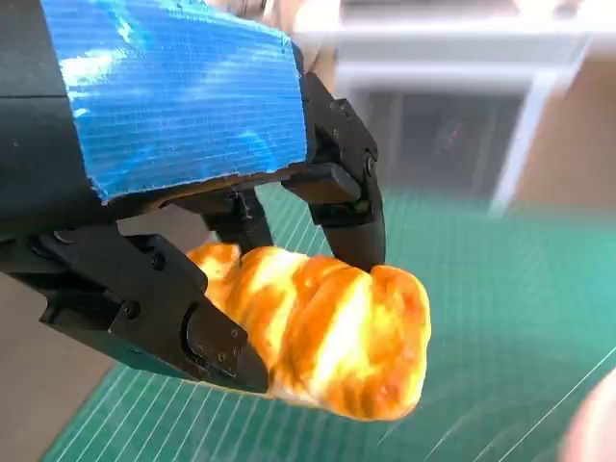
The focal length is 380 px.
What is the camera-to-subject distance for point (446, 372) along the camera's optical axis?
22.1 cm

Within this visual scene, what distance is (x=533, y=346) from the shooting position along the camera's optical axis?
23.1 cm

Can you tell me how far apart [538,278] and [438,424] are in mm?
142

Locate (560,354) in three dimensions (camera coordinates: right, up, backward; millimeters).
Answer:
(153, -73, -226)

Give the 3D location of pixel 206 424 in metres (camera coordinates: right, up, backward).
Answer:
(-0.055, -0.104, -0.204)

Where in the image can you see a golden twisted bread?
[322, 332]

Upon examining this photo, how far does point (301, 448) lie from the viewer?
19.3 cm

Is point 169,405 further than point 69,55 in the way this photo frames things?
Yes

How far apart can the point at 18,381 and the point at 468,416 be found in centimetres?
26.5

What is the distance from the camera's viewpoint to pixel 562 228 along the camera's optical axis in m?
0.31

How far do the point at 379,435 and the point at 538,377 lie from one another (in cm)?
10.0

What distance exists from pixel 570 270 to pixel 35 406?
36.5 centimetres

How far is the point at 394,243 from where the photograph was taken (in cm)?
31.2

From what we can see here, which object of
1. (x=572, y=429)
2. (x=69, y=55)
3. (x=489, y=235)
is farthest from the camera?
(x=489, y=235)

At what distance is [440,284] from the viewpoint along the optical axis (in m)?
0.28

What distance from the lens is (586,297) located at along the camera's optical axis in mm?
257

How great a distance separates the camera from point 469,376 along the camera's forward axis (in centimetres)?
21.8
